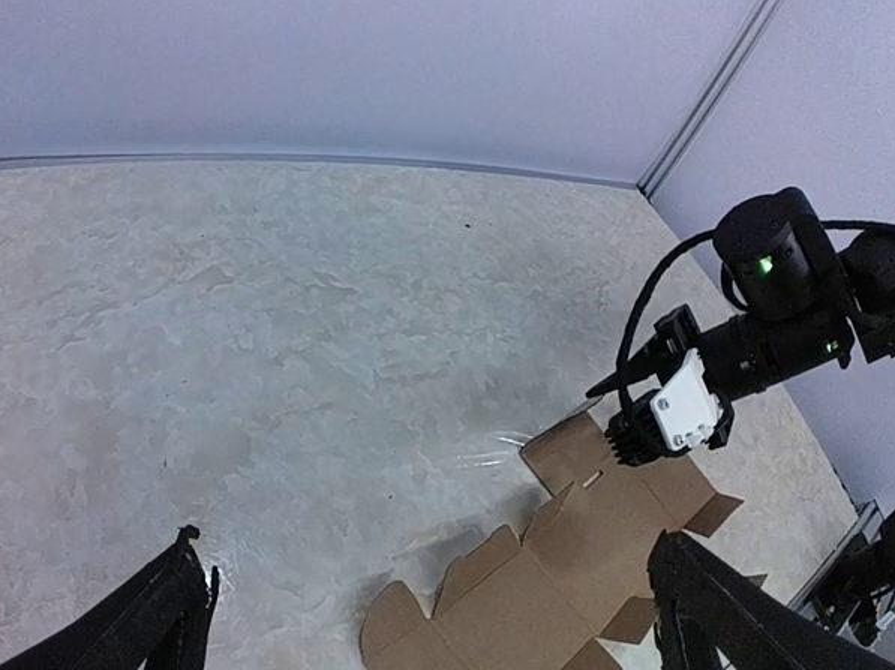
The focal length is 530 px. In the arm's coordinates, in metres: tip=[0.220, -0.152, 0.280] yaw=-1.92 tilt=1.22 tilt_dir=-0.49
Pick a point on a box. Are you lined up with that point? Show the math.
Box: at (528, 603)
Going straight down, the gripper lands at: (279, 659)
Error right in the image ≈ 0.188 m
Error up in the image ≈ 0.050 m
Image right, in the arm's axes = (cos(yaw), sin(yaw)) = (cos(-1.92), sin(-1.92)) = (-0.342, -0.940)
Image up, in the arm's axes = (-sin(yaw), cos(yaw)) = (0.940, -0.342)
Move = error right · image right + error up · image up = 0.188 · (-0.342, -0.940) + 0.050 · (0.940, -0.342) = (-0.017, -0.194) m
Goal = tip + move = (0.220, -0.152) + (-0.017, -0.194) = (0.203, -0.346) m
Distance to move = √((-0.017)² + (-0.194)²) = 0.195 m
Lined up (within 0.02 m)? 0.195 ≥ 0.02, so no
